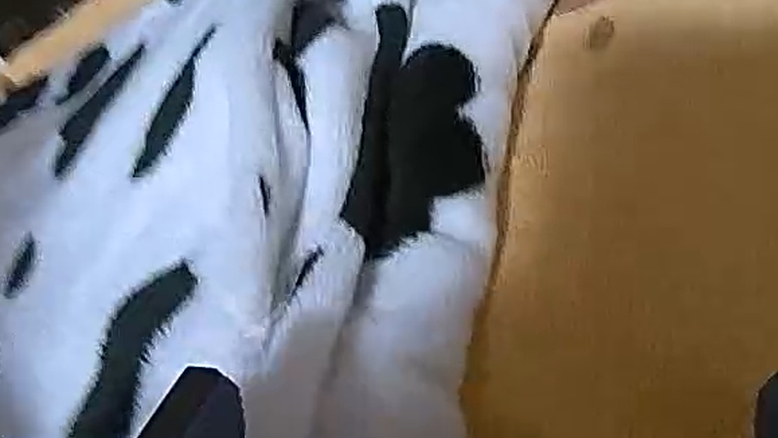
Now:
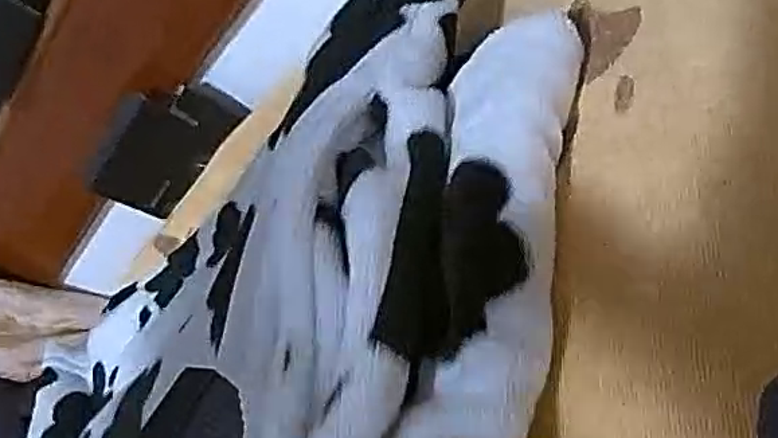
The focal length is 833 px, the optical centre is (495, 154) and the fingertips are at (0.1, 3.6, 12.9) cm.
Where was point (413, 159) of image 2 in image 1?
[381, 29]
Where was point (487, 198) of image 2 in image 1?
[448, 90]
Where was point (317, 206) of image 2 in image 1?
[274, 45]
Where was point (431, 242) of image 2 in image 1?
[382, 123]
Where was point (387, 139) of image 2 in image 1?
[352, 2]
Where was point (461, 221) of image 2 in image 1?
[417, 108]
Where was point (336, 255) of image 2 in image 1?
[295, 104]
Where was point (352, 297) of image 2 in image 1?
[317, 156]
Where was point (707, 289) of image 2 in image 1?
[676, 238]
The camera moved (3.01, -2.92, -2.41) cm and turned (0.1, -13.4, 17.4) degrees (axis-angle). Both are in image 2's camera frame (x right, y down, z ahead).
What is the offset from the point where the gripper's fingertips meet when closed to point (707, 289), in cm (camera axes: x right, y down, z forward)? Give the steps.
Same point in image 1: (676, 238)
Lens distortion: small
Corrected for the turn = (676, 238) rotated by (-0.1, 13.4, -17.4) degrees = (911, 153)
Parallax in x = 911 − 707 = 204 px
Pixels from centre = 911 − 495 = 416 px
Depth = (focal length × move right − pixels from centre × move ahead) / parallax = (833 × 3.01 − 416 × (-2.41)) / 204 = (2507.33 − (-1002.56)) / 204 = 3509.89 / 204 = 17.2 cm
Right of the camera ≈ 4.5 cm
Down from the camera ≈ 2.9 cm
From the fingertips = (right, down, depth) − fingertips = (4.5, 2.9, 17.2) − (0.1, 3.6, 12.9) = (4.4, -0.7, 4.3) cm
Is that point where the fingertips would close? no
